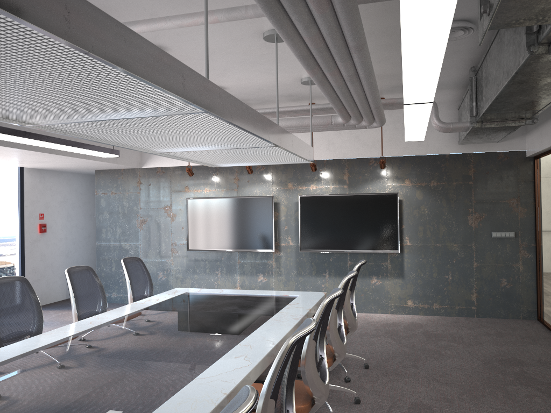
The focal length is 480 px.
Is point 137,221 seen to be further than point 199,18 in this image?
Yes

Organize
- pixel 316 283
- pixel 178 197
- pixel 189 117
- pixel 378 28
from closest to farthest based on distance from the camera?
pixel 189 117, pixel 378 28, pixel 316 283, pixel 178 197

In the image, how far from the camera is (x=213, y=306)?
4.78 meters

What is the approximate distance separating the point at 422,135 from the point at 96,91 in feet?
11.6

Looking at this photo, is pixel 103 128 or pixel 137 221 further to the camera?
pixel 137 221

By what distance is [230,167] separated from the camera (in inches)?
331

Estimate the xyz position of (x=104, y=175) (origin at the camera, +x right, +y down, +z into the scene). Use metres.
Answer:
(-3.26, -0.60, 9.10)

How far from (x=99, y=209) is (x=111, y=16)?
25.4ft

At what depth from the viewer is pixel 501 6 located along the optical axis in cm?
235

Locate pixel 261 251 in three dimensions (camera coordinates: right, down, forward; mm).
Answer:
(-234, 774, 8124)

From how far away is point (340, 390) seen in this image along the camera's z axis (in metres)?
4.15

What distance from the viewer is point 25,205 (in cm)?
859

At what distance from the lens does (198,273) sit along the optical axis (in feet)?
28.1

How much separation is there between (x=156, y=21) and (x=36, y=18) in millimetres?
2293

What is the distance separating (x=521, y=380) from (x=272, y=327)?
2650mm

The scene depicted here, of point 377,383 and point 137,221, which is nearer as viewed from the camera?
point 377,383

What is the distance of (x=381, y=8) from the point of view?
3940 mm

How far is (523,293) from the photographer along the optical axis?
7.16 meters

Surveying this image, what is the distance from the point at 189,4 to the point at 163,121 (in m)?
1.18

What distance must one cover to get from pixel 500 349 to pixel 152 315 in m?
4.09

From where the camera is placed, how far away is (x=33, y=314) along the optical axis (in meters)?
4.14

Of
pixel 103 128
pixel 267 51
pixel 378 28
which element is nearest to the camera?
pixel 103 128

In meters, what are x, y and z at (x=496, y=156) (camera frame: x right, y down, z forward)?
(3.37, -0.77, 7.27)
